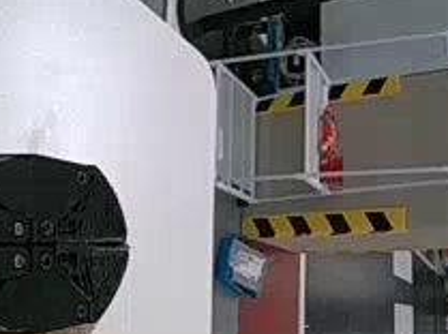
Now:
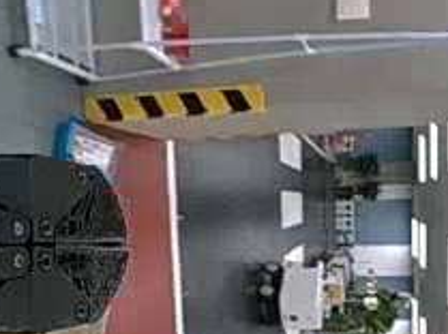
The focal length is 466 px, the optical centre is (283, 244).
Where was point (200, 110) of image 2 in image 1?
[345, 229]
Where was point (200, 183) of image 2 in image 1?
[324, 293]
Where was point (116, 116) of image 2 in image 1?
[269, 233]
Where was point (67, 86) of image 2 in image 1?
[231, 208]
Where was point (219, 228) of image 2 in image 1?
out of view
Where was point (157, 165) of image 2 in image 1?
[293, 277]
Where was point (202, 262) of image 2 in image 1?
out of view
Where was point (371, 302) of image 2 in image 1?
out of view
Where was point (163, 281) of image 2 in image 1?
out of view
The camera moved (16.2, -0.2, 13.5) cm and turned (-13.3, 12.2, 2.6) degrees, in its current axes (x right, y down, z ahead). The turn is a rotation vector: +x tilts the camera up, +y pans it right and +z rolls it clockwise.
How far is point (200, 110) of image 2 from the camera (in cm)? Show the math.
Match in image 1: (345, 229)
Lens distortion: small
Corrected for the turn = (345, 229) rotated by (13.3, -12.2, -2.6) degrees = (242, 117)
Disparity in x = 242 - 200 = 42 px
Pixels from centre = 242 - 283 = -41 px
Depth = (focal length · move right - pixels from centre · move ahead) / disparity = (466 · 16.2 - (-41) · 13.5) / 42 = (7549.2 - (-553.5)) / 42 = 8102.7 / 42 = 192.9 cm
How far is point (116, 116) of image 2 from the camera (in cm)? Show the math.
Match in image 1: (269, 233)
Lens distortion: small
Corrected for the turn = (269, 233) rotated by (13.3, -12.2, -2.6) degrees = (162, 123)
Disparity in x = 162 - 116 = 46 px
Pixels from centre = 162 - 283 = -121 px
Depth = (focal length · move right - pixels from centre · move ahead) / disparity = (466 · 16.2 - (-121) · 13.5) / 46 = (7549.2 - (-1633.5)) / 46 = 9182.7 / 46 = 199.6 cm
